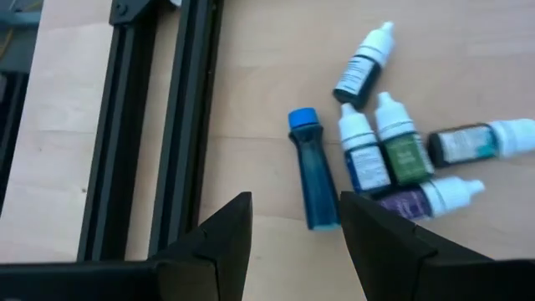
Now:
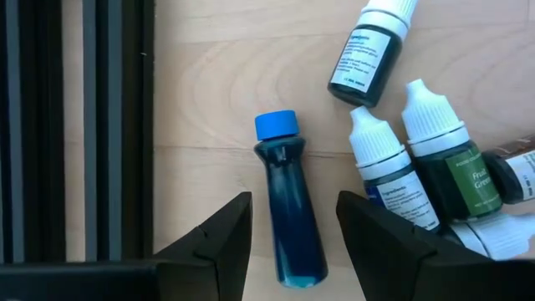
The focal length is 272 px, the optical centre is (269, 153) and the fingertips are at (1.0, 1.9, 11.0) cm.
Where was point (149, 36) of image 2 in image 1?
[214, 61]
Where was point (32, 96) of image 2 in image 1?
[130, 103]
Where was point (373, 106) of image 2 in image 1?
[362, 105]
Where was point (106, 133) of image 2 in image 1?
[179, 125]
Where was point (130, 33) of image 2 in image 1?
[203, 60]
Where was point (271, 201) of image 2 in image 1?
[301, 168]
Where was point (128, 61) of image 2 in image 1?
[200, 76]
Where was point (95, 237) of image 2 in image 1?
[161, 201]
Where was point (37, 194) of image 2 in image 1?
[120, 174]
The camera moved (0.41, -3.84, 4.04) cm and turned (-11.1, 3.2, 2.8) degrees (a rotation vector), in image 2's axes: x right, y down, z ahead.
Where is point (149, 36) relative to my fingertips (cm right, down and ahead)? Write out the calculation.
Match in image 1: (214, 61)
Lens distortion: small
With the camera's turn undone = (214, 61) rotated by (11.1, -3.2, -2.8) degrees = (186, -1)
Shift in x = 186 - 149 = 37 px
Pixels from centre = 186 - 269 = -83 px
Depth = (focal length · move right - pixels from centre · move ahead) / shift = (272 · 0.41 - (-83) · 4.04) / 37 = (111.52 - (-335.32)) / 37 = 446.84 / 37 = 12.1 cm
Right of the camera = (x - centre x) · depth / focal length = (149 - 269) · 12.1 / 272 = -5.3 cm
Down from the camera = (y - centre y) · depth / focal length = (36 - 153) · 12.1 / 272 = -5.2 cm
Offset = (right, down, depth) - fingertips = (-5.3, -5.2, 12.1) - (1.0, 1.9, 11.0) = (-6.3, -7.1, 1.1) cm
If I closed now, would that point be between the fingertips? no
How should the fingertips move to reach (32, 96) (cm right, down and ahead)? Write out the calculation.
Match in image 1: (130, 103)
Lens distortion: small
With the camera's turn undone = (130, 103) rotated by (11.1, -3.2, -2.8) degrees = (98, 51)
Shift in x = 98 - 32 = 66 px
Pixels from centre = 98 - 269 = -171 px
Depth = (focal length · move right - pixels from centre · move ahead) / shift = (272 · 0.41 - (-171) · 4.04) / 66 = (111.52 - (-690.84)) / 66 = 802.36 / 66 = 12.2 cm
Right of the camera ≈ -10.8 cm
Down from the camera ≈ -2.6 cm
Offset = (right, down, depth) - fingertips = (-10.8, -2.6, 12.2) - (1.0, 1.9, 11.0) = (-11.8, -4.5, 1.2) cm
If I closed now, would that point be between the fingertips? no
